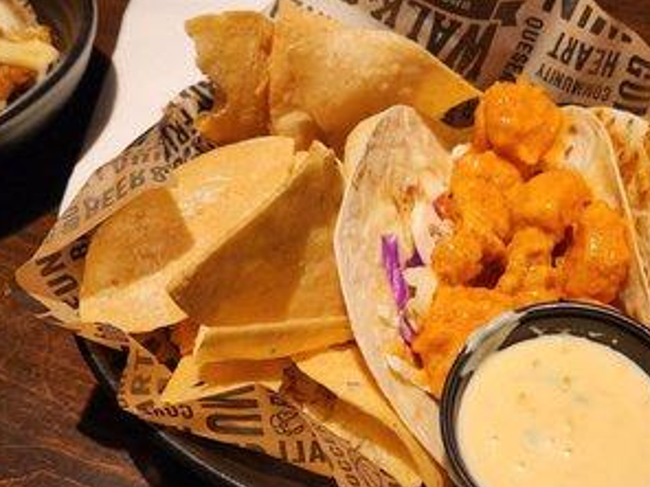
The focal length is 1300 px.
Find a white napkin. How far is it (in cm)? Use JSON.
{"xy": [167, 40], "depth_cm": 53.6}
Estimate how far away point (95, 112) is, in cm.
50.5
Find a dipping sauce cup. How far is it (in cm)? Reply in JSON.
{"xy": [569, 420], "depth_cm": 36.9}
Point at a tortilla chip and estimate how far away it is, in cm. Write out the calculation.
Pixel: (174, 231)
Endpoints: (80, 319), (288, 139)
Span in pixels = sqrt((288 - 80)^2 + (319 - 139)^2) = 275 px
True span ≈ 8.6 cm
Distance from the camera = focal length * true span / span in pixels = 1300 * 8.6 / 275 = 40.7 cm
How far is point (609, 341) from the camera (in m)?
0.388
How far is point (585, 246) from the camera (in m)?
0.404
